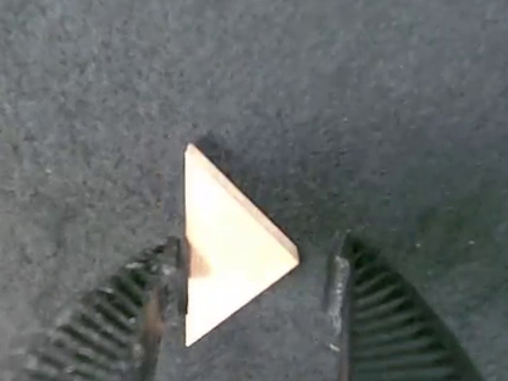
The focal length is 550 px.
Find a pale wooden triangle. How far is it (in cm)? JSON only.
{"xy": [239, 253], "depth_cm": 12.0}
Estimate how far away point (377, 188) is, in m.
0.119
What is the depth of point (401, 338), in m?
0.095
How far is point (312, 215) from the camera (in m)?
0.123
